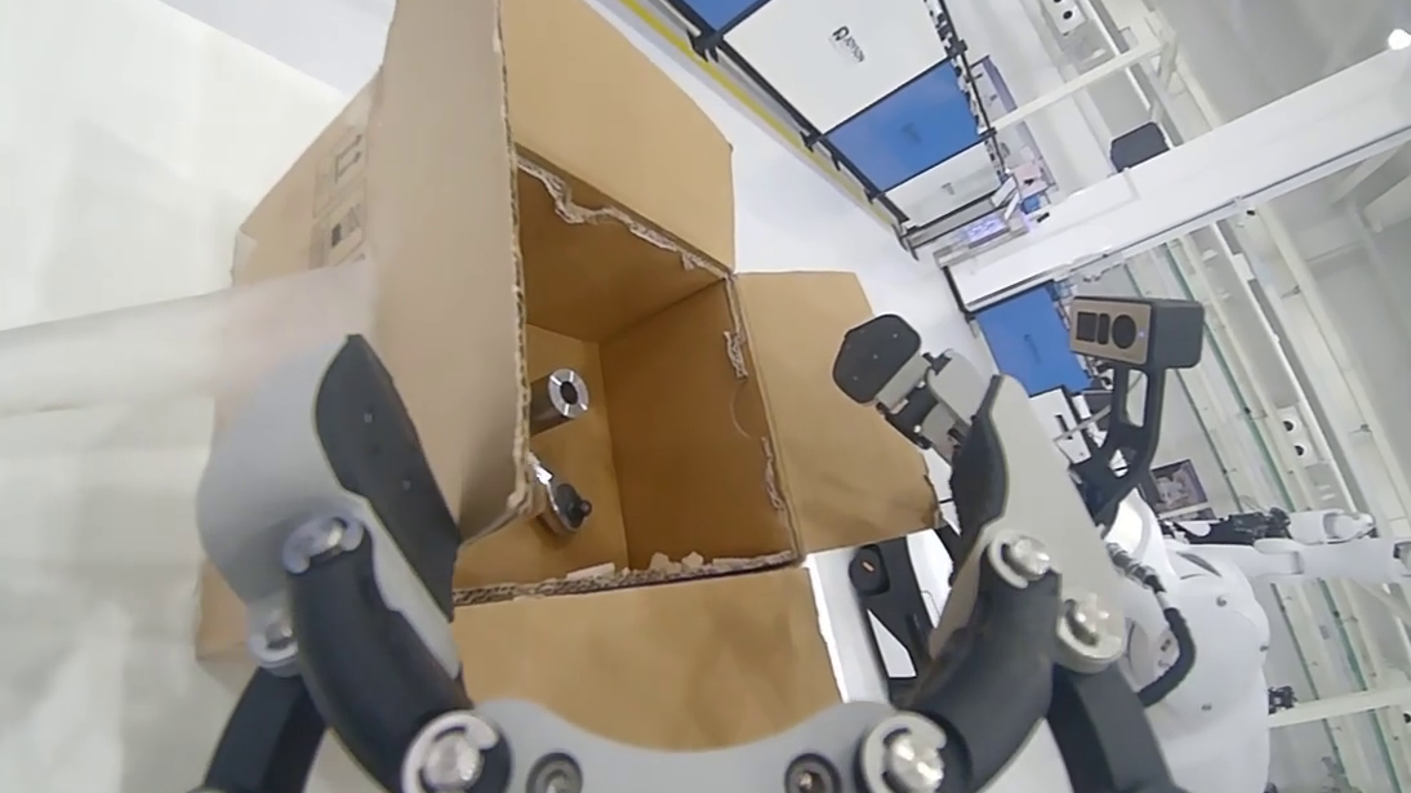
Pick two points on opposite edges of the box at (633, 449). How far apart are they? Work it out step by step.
Actual size ≈ 43.1 cm
Opposite edges: (342, 112), (832, 680)
Apparent size = √((832 − 342)² + (680 − 112)²) = 750 px
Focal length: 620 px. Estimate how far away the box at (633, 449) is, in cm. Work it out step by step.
Distance = focal length × actual size ÷ apparent size = 620 × 43.1 ÷ 750 = 35.6 cm
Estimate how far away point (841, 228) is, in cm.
430.0
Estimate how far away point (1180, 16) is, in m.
6.680
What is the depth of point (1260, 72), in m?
6.260
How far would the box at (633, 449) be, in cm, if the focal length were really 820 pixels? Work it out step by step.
Distance = focal length × actual size ÷ apparent size = 820 × 43.1 ÷ 750 = 47.1 cm
